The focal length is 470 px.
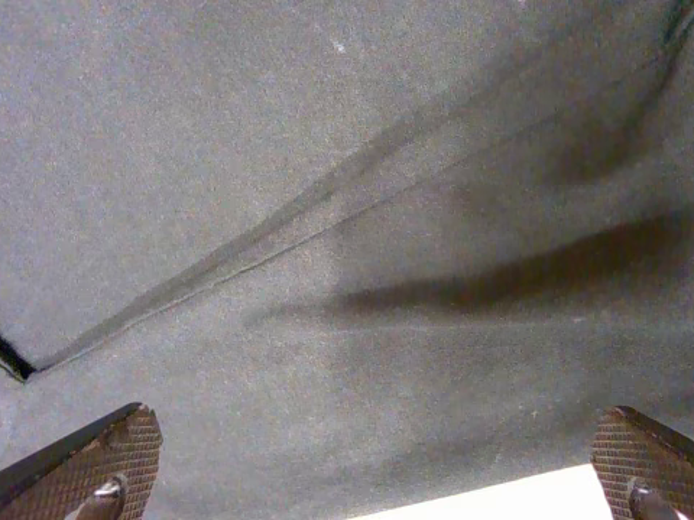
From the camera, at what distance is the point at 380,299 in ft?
0.600

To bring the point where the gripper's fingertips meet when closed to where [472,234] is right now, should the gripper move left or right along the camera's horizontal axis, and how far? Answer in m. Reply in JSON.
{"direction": "right", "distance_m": 0.038}

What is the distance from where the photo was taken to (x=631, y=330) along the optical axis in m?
0.151

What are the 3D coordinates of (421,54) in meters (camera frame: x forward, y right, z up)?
(0.149, 0.024, 0.066)

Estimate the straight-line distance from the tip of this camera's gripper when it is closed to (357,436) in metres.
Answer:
0.124

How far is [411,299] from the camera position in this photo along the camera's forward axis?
0.584 feet

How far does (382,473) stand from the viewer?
212 mm

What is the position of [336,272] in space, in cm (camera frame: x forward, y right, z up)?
(18.7, -0.4, -0.5)

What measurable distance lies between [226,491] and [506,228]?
208 millimetres

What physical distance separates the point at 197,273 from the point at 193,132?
0.063m

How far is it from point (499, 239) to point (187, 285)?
0.141 meters

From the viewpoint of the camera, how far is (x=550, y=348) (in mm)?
164

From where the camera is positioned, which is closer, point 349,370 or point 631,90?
point 631,90

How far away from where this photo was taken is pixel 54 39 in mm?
204

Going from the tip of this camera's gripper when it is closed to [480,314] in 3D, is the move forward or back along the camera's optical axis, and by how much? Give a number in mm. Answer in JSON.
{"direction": "forward", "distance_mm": 74}

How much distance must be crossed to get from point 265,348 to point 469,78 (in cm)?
14.1

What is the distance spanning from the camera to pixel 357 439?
8.30 inches

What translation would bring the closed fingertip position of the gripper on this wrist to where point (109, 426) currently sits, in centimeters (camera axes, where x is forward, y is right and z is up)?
(-1.3, -4.6, 0.6)

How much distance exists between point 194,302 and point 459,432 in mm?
131

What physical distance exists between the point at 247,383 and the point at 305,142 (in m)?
0.118

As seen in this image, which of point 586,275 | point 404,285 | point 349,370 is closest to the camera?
point 586,275

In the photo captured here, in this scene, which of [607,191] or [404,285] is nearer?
[607,191]

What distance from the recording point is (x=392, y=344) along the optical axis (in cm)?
18.8

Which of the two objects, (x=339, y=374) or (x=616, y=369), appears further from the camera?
(x=339, y=374)

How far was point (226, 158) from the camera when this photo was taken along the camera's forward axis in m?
0.190

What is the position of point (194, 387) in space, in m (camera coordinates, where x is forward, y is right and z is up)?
(0.241, -0.076, -0.064)

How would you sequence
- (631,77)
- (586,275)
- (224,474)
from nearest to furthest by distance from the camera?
(631,77) < (586,275) < (224,474)
